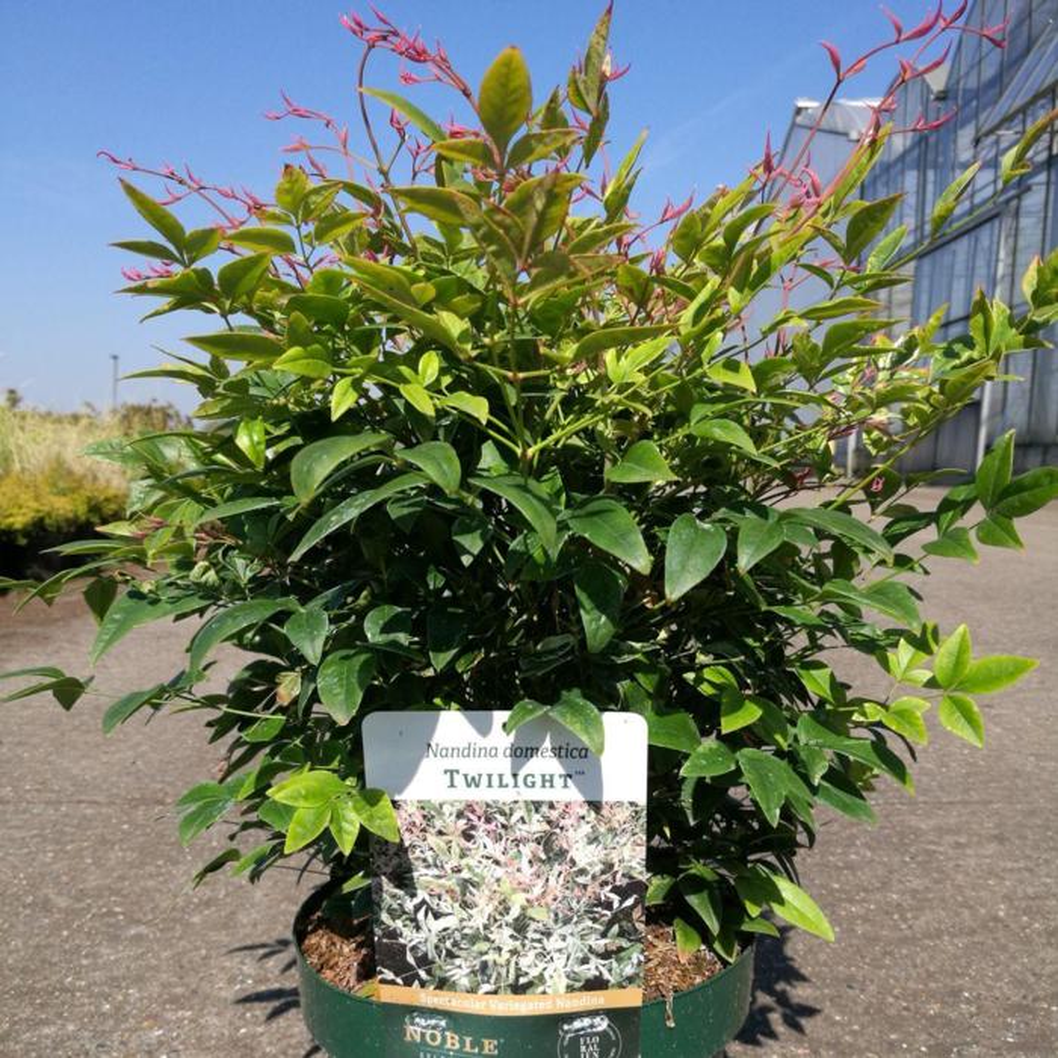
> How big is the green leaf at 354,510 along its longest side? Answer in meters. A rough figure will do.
0.06 m
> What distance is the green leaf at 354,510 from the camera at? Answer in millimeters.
629 mm
